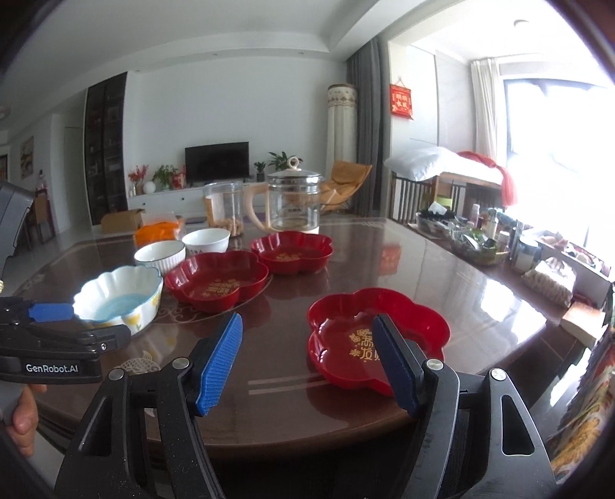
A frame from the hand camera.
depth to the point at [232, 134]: 2.73 metres
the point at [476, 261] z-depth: 0.63 metres
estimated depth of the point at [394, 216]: 2.53 metres
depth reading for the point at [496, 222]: 0.73 metres
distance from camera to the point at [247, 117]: 2.69 metres
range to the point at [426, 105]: 2.18 metres
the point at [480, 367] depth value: 0.22 metres
